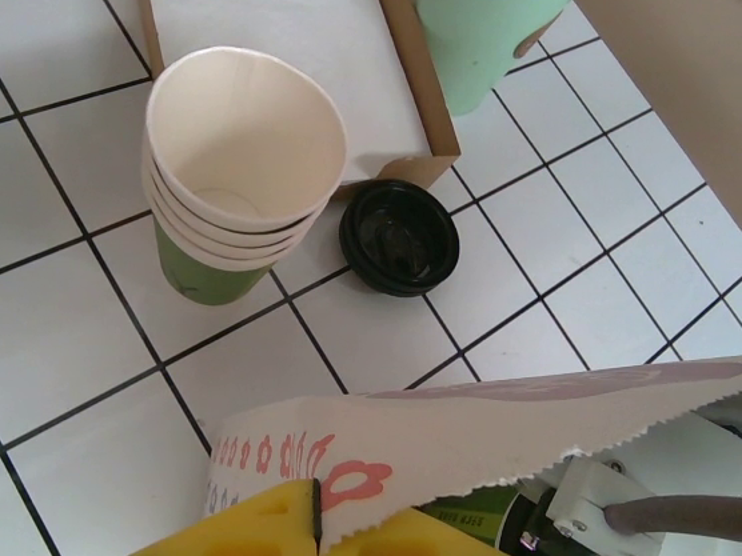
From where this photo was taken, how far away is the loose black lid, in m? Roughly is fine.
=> 0.40 m
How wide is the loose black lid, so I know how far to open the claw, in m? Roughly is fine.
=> 0.09 m
